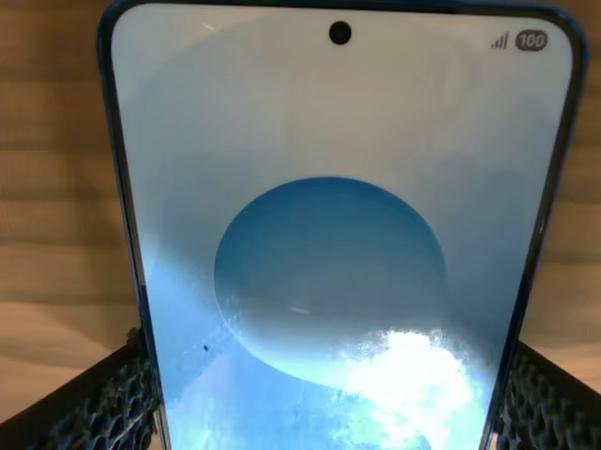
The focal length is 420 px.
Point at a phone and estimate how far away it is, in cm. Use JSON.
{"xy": [342, 123], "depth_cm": 6.6}
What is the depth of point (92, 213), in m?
0.081
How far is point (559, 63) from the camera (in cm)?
6.2
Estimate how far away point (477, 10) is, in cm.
6.0
